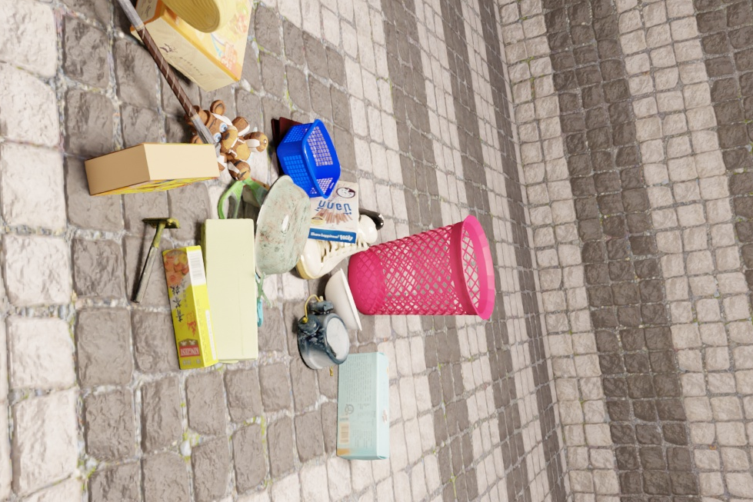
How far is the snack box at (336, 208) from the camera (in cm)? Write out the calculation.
Opposite edges: (338, 181), (338, 242)
Actual span ≈ 10.1 cm
Span in pixels = 242 - 181 = 61 px
Focal length ≈ 710 px
Depth = focal length * actual span / span in pixels = 710 * 10.1 / 61 = 117.6 cm
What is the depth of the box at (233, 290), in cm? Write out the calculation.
Opposite edges: (226, 219), (233, 362)
Actual span ≈ 18.9 cm
Span in pixels = sqrt((233 - 226)^2 + (362 - 219)^2) = 143 px
Depth = focal length * actual span / span in pixels = 710 * 18.9 / 143 = 93.8 cm
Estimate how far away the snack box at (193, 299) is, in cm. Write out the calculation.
Opposite edges: (181, 247), (199, 368)
Actual span ≈ 15.0 cm
Span in pixels = sqrt((199 - 181)^2 + (368 - 247)^2) = 122 px
Depth = focal length * actual span / span in pixels = 710 * 15.0 / 122 = 87.3 cm
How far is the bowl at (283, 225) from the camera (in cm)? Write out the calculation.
Opposite edges: (287, 175), (280, 274)
Actual span ≈ 14.5 cm
Span in pixels = sqrt((287 - 280)^2 + (274 - 175)^2) = 99 px
Depth = focal length * actual span / span in pixels = 710 * 14.5 / 99 = 104.0 cm
